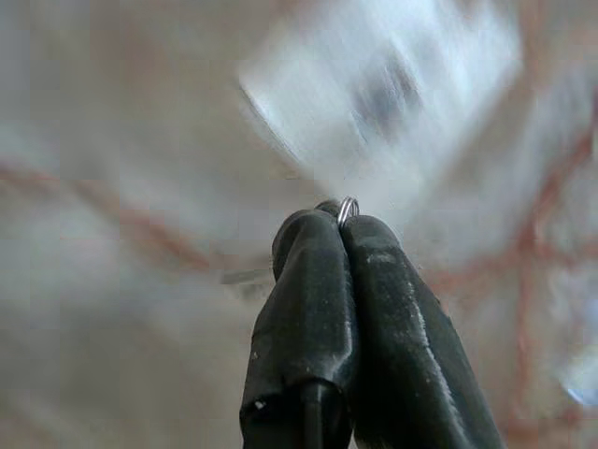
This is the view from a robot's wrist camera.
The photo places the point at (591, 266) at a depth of 0.24 meters.
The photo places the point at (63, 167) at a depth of 0.13 meters.
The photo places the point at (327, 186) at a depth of 0.16 meters.
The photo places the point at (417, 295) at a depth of 0.06 meters.
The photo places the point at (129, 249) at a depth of 0.15 meters.
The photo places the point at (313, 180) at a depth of 0.16 meters.
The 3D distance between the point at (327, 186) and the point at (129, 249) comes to 0.08 meters.
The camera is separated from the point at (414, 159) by 0.17 meters.
